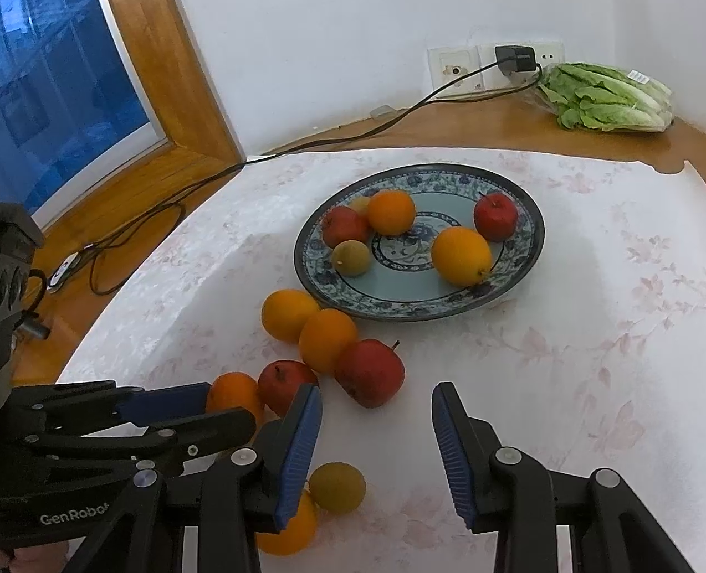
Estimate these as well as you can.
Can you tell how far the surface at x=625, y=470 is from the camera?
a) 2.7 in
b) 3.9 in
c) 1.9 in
b
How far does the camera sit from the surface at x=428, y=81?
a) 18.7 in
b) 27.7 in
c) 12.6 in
a
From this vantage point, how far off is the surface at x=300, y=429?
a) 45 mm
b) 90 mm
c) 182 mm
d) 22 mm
b
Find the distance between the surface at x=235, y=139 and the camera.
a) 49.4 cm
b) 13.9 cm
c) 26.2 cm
a
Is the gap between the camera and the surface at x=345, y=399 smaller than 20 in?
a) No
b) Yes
b
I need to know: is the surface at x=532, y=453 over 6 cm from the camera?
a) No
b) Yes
b
